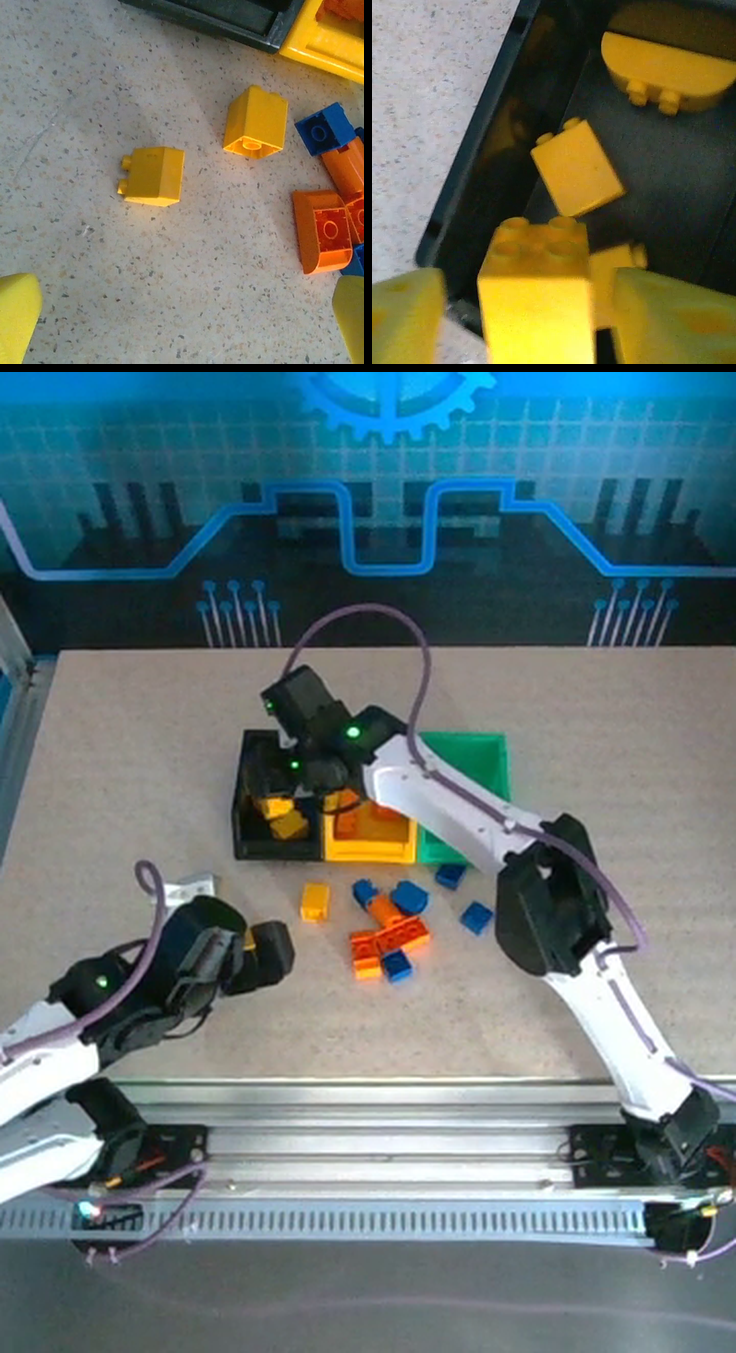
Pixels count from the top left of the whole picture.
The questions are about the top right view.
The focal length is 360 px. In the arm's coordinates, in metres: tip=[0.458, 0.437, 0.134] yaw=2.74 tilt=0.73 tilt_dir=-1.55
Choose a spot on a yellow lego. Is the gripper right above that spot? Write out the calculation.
Yellow lego: at (536, 286)
Spot straight below the gripper: (526, 285)
Error right in the picture ~ 0.003 m
Error up in the picture ~ 0.000 m
Picture right, in the arm's axes = (cos(yaw), sin(yaw)) = (cos(2.74), sin(2.74)) = (-0.920, 0.391)
Picture up, in the arm's axes = (-sin(yaw), cos(yaw)) = (-0.391, -0.920)
Move = error right * picture right + error up * picture up = 0.003 * (-0.920, 0.391) + 0.000 * (-0.391, -0.920) = (-0.003, 0.001) m
New position = tip + move = (0.458, 0.437) + (-0.003, 0.001) = (0.455, 0.438) m
Length of the move = sqrt((-0.003)**2 + 0.001**2) = 0.003 m
Lined up (within 0.02 m)? 0.003 < 0.02, so yes
